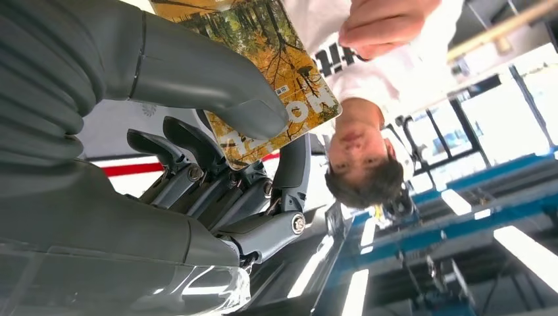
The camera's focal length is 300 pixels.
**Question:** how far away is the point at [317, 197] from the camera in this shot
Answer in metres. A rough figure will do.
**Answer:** I'd say 7.44 m.

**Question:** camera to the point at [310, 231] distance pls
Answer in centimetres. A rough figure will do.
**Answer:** Around 737 cm.

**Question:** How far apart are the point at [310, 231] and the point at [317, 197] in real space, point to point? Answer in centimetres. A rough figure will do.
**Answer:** Around 86 cm.

